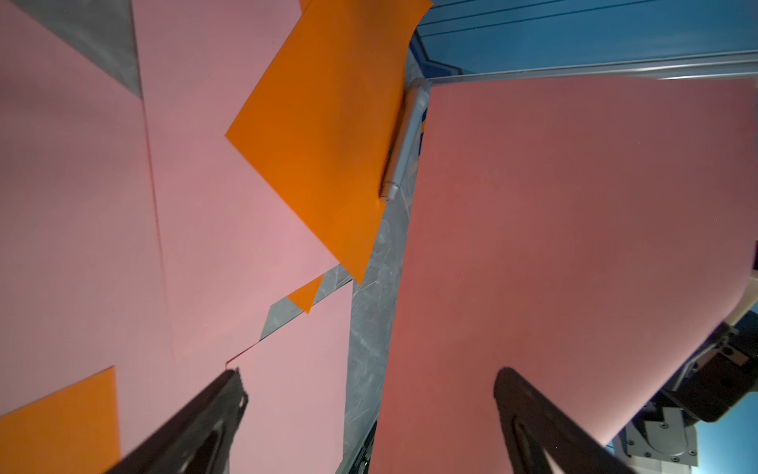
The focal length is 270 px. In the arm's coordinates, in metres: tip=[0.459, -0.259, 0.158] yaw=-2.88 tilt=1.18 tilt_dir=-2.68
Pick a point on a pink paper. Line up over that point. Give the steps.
Pink paper: pixel (293, 367)
Spot straight below the gripper: (140, 301)
Error right in the picture ≈ 0.113 m
Error up in the picture ≈ -0.135 m
Picture right, in the arm's axes = (cos(yaw), sin(yaw)) = (cos(-2.88), sin(-2.88)) = (-0.966, -0.259)
Picture up, in the arm's axes = (-sin(yaw), cos(yaw)) = (0.259, -0.966)
Move = error right × picture right + error up × picture up = 0.113 × (-0.966, -0.259) + (-0.135) × (0.259, -0.966) = (-0.144, 0.101) m
New position = tip + move = (0.459, -0.259) + (-0.144, 0.101) = (0.315, -0.158) m
Distance to move = √((-0.144)² + 0.101²) = 0.176 m
Already lined up (within 0.02 m)? 0.176 ≥ 0.02, so no
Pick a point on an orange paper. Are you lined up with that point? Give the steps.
Orange paper: pixel (312, 129)
Spot straight below the gripper: (140, 301)
Error right in the picture ≈ 0.165 m
Error up in the picture ≈ 0.095 m
Picture right, in the arm's axes = (cos(yaw), sin(yaw)) = (cos(-2.88), sin(-2.88)) = (-0.966, -0.259)
Picture up, in the arm's axes = (-sin(yaw), cos(yaw)) = (0.259, -0.966)
Move = error right × picture right + error up × picture up = 0.165 × (-0.966, -0.259) + 0.095 × (0.259, -0.966) = (-0.135, -0.135) m
New position = tip + move = (0.459, -0.259) + (-0.135, -0.135) = (0.324, -0.394) m
Distance to move = √((-0.135)² + (-0.135)²) = 0.191 m
Lined up (within 0.02 m)? 0.191 ≥ 0.02, so no
